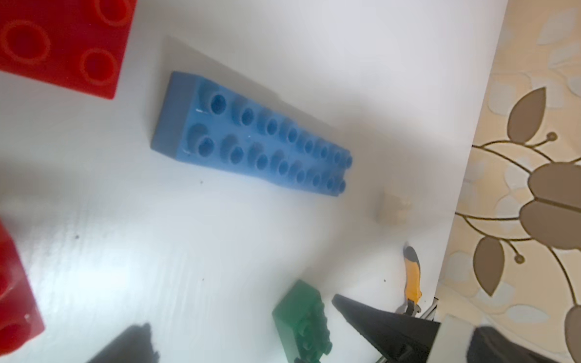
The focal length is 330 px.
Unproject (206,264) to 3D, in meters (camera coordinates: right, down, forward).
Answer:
(-0.042, 0.040, 0.175)

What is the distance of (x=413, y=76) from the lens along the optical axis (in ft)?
1.035

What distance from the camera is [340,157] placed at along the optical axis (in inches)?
8.14

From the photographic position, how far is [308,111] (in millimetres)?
205

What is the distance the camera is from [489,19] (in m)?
0.489

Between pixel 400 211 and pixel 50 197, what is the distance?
11.54 inches

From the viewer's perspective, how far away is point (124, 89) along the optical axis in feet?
0.400

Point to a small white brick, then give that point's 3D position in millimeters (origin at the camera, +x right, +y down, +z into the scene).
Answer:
(394, 208), at (107, 25, 329)

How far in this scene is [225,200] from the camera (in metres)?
0.173

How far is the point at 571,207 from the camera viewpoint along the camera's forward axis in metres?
0.566

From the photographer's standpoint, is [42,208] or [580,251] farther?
[580,251]

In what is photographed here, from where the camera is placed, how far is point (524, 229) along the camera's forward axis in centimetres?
61.3

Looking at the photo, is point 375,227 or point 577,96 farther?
point 577,96

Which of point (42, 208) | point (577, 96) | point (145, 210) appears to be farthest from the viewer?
point (577, 96)

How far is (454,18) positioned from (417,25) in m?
0.108

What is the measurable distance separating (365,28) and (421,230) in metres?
0.326

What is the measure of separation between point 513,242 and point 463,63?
1.254 feet

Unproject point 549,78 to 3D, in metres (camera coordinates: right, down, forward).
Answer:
(0.496, -0.185, 0.581)
